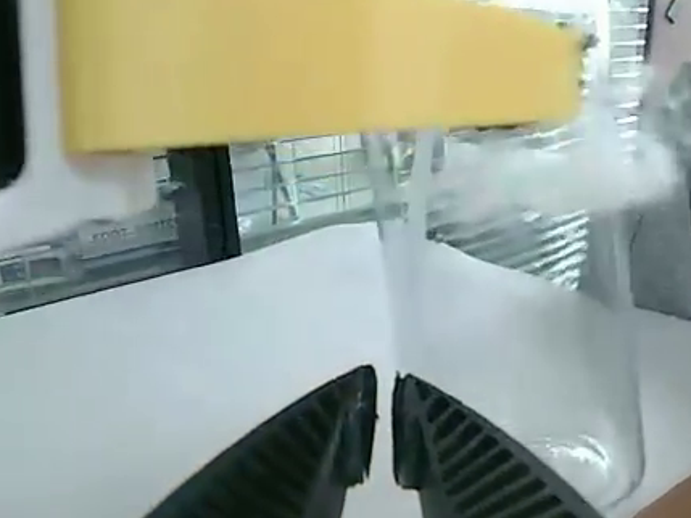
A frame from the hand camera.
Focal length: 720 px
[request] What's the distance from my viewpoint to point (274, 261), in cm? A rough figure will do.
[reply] 76 centimeters
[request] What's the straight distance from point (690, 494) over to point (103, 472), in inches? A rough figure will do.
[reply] 12 inches
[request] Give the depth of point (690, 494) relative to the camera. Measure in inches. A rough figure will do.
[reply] 11 inches
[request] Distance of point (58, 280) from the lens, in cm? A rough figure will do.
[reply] 71 centimeters
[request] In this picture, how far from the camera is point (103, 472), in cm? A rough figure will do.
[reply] 43 centimeters
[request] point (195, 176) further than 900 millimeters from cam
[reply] no
